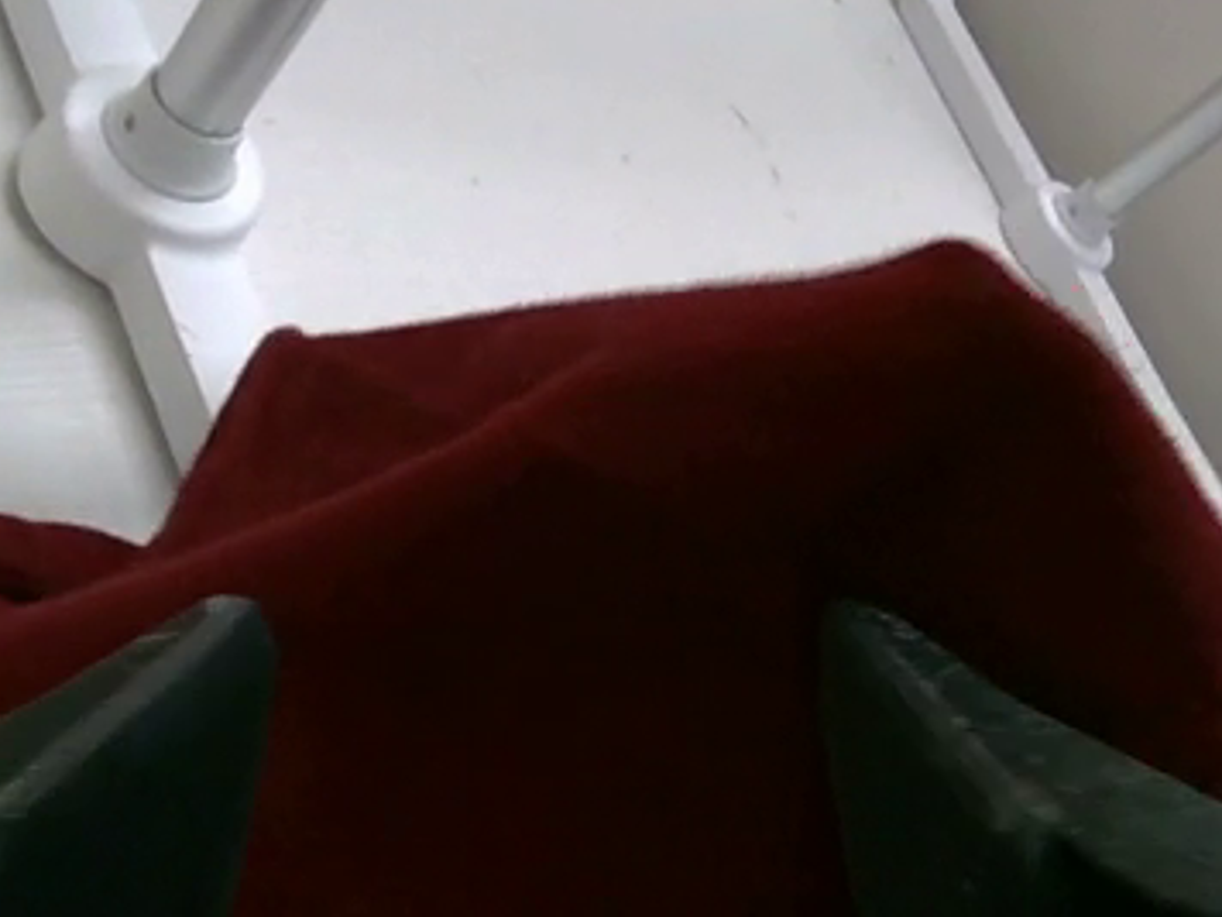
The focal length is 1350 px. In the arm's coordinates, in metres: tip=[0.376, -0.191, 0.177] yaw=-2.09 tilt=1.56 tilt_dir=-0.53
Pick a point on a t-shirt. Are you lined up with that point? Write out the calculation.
T-shirt: at (612, 496)
Where the gripper would land, going straight down: (454, 687)
Error right in the image ≈ 0.003 m
Error up in the image ≈ 0.011 m
Image right, in the arm's axes = (cos(yaw), sin(yaw)) = (cos(-2.09), sin(-2.09)) = (-0.496, -0.868)
Image up, in the arm's axes = (-sin(yaw), cos(yaw)) = (0.868, -0.496)
Move = error right × image right + error up × image up = 0.003 × (-0.496, -0.868) + 0.011 × (0.868, -0.496) = (0.008, -0.008) m
New position = tip + move = (0.376, -0.191) + (0.008, -0.008) = (0.384, -0.199) m
Length of the move = √(0.008² + (-0.008)²) = 0.011 m
Lined up (within 0.02 m)? 0.011 < 0.02, so yes
